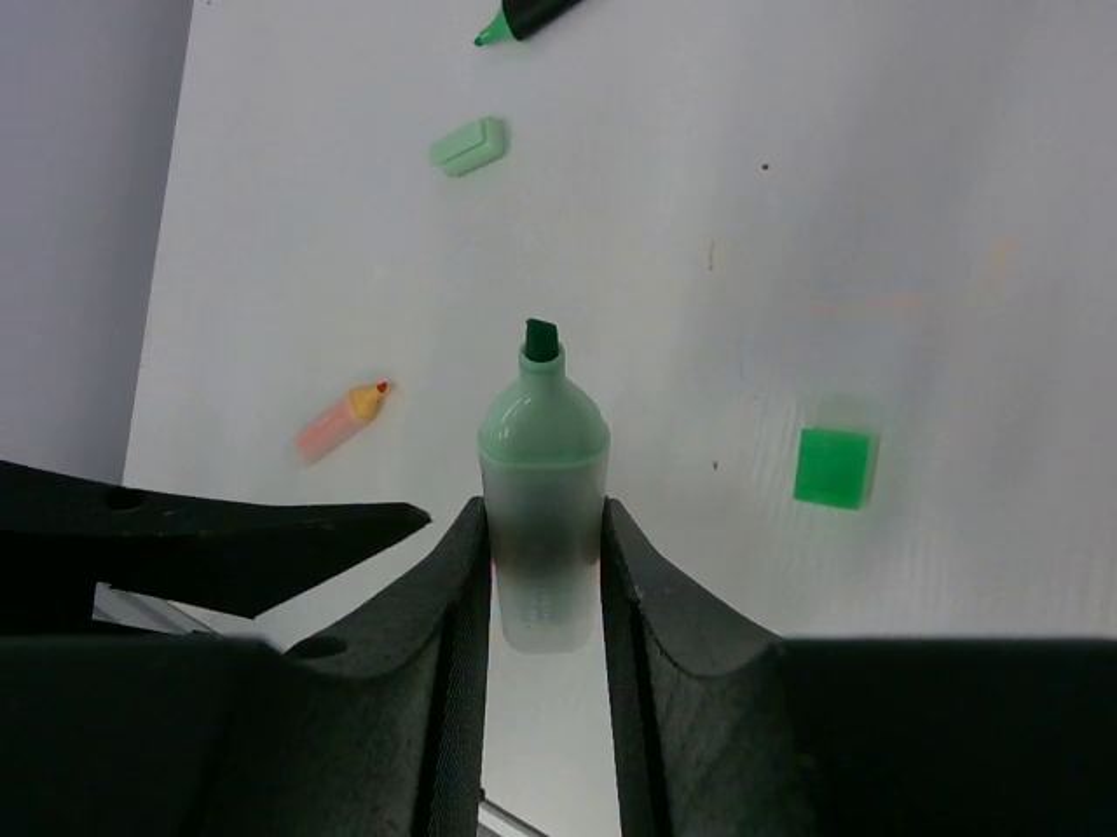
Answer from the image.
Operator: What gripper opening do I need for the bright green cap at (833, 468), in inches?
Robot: Approx. 1.2 inches
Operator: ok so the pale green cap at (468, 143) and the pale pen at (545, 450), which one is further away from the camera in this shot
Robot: The pale green cap
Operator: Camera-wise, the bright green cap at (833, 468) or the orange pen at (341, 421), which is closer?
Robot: The bright green cap
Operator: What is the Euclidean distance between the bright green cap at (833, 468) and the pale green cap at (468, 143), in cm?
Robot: Approx. 26.4 centimetres
